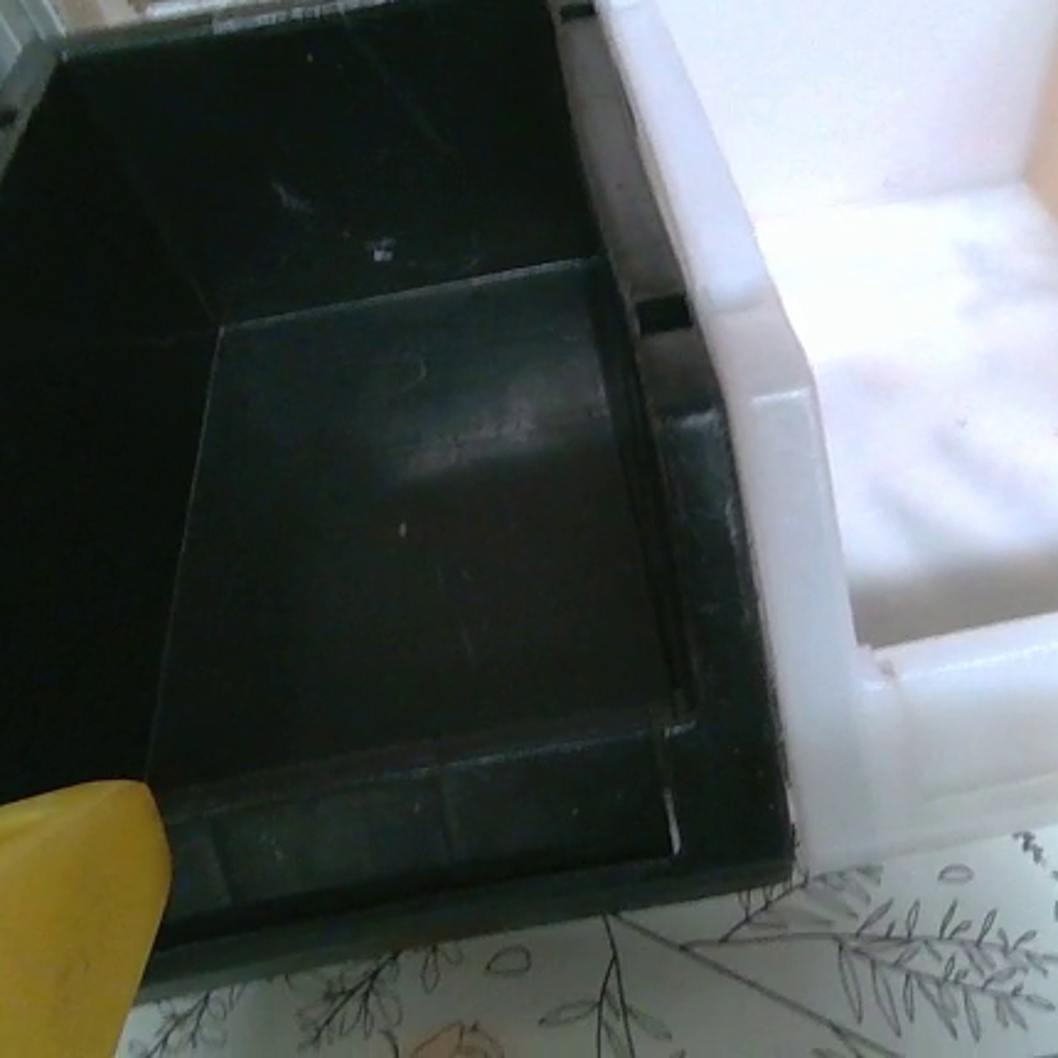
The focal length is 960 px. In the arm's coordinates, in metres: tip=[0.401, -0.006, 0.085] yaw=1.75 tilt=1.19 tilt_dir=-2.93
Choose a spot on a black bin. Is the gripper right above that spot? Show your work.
Black bin: pixel (389, 517)
Where the gripper would land: (684, 999)
Gap right in the picture ≈ -0.060 m
Gap up in the picture ≈ 0.096 m
Picture right, in the arm's axes = (cos(yaw), sin(yaw)) = (cos(1.75), sin(1.75)) = (-0.178, 0.984)
Picture up, in the arm's axes = (-sin(yaw), cos(yaw)) = (-0.984, -0.178)
Move = gap right × picture right + gap up × picture up = -0.060 × (-0.178, 0.984) + 0.096 × (-0.984, -0.178) = (-0.084, -0.076) m
Goal = tip + move = (0.401, -0.006) + (-0.084, -0.076) = (0.317, -0.082) m
Length of the move = √((-0.084)² + (-0.076)²) = 0.113 m
Lined up (within 0.02 m)? 0.113 ≥ 0.02, so no
